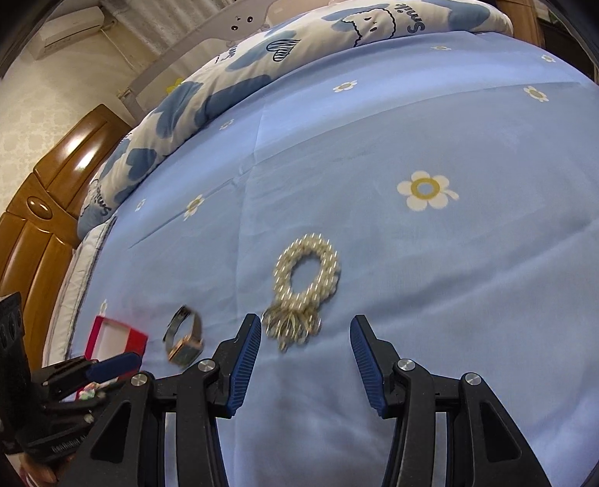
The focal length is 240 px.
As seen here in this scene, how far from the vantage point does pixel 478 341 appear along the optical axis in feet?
0.327

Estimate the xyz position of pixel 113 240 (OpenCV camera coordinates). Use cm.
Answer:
(-55.9, -1.8, 55.5)

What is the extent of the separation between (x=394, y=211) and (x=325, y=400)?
0.147 metres

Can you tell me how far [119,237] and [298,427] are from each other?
0.667 meters

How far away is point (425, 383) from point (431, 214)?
0.135 metres

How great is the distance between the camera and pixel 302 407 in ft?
0.418

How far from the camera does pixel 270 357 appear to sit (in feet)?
0.526

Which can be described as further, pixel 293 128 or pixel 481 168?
pixel 293 128

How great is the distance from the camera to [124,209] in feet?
2.203

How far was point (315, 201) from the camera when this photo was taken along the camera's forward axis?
0.227 m

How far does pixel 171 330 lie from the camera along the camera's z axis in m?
0.222

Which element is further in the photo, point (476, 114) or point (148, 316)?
point (148, 316)

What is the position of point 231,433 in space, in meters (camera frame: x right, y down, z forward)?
(-0.053, 0.144, 0.133)

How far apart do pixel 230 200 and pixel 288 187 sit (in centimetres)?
9.0

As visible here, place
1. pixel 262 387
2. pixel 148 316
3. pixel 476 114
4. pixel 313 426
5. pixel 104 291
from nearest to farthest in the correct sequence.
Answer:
pixel 313 426, pixel 262 387, pixel 476 114, pixel 148 316, pixel 104 291

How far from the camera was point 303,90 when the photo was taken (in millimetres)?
445

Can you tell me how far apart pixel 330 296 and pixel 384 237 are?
0.196ft

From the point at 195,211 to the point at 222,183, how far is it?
0.060 meters

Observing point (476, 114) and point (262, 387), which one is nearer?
point (262, 387)

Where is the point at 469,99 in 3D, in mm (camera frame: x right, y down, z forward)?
(224, -198, 211)

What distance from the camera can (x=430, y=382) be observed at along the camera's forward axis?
0.061 metres

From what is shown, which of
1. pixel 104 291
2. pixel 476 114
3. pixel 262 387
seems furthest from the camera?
pixel 104 291

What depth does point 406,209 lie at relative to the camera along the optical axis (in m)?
0.174
